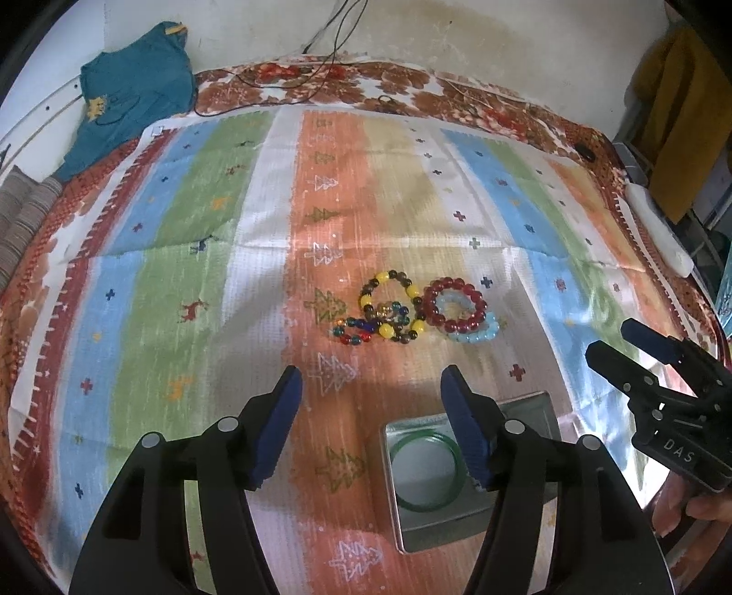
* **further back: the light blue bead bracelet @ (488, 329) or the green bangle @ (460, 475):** The light blue bead bracelet
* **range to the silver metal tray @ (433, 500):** 18.3 centimetres
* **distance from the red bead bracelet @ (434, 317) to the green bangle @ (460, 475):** 15.2 centimetres
